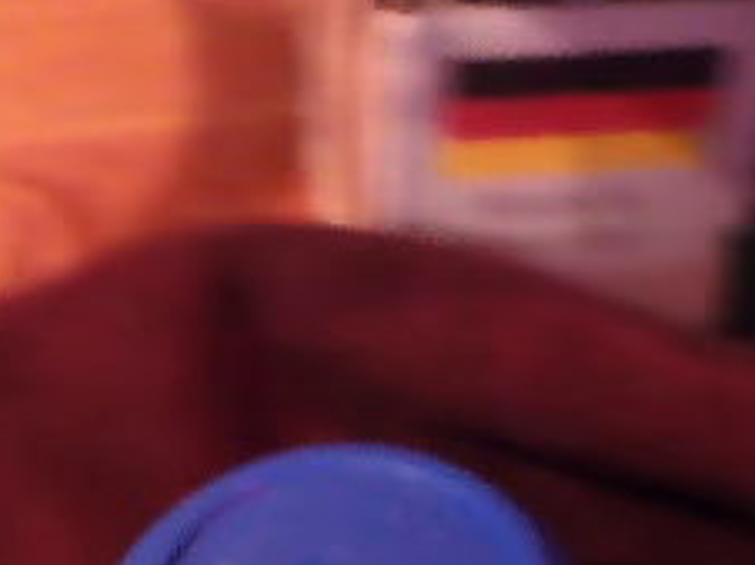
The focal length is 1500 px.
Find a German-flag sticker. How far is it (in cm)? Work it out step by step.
Pixel: (629, 108)
Edge pixels: (443, 123), (713, 105)
Apparent size = √((713 − 443)² + (123 − 105)²) = 271 px
Real size ≈ 2.6 cm
Distance = focal length × real size / apparent size = 1500 × 2.6 / 271 = 14.4 cm
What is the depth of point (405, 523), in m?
0.099
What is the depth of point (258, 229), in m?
0.157
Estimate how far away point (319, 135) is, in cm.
18.6
